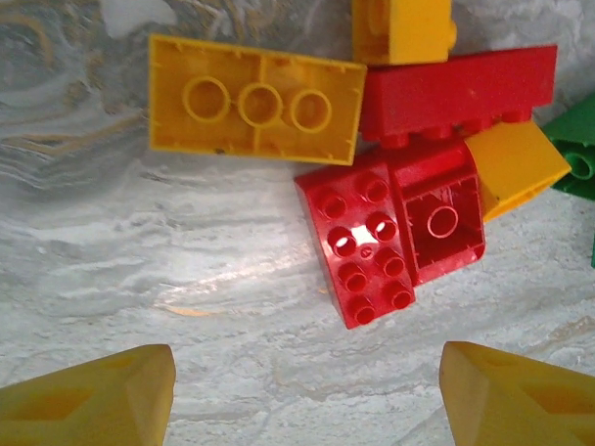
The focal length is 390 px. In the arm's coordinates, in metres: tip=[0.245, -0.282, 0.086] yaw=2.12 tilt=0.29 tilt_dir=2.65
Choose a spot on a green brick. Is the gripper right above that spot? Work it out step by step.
Green brick: at (579, 134)
Spot straight below the gripper: (263, 256)
Offset right in the picture ≈ 0.126 m
Offset up in the picture ≈ 0.048 m
Picture right, in the arm's axes = (cos(yaw), sin(yaw)) = (cos(2.12), sin(2.12)) = (-0.522, 0.853)
Picture up, in the arm's axes = (-sin(yaw), cos(yaw)) = (-0.853, -0.522)
Move = offset right × picture right + offset up × picture up = 0.126 × (-0.522, 0.853) + 0.048 × (-0.853, -0.522) = (-0.107, 0.082) m
New position = tip + move = (0.245, -0.282) + (-0.107, 0.082) = (0.138, -0.200) m
Length of the move = √((-0.107)² + 0.082²) = 0.135 m
Lined up (within 0.02 m)? 0.135 ≥ 0.02, so no
